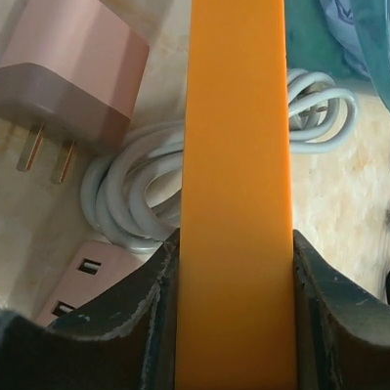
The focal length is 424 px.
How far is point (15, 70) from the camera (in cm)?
12.8
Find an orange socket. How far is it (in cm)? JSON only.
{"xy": [234, 147], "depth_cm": 12.4}
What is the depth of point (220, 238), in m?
0.116
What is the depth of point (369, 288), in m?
0.504
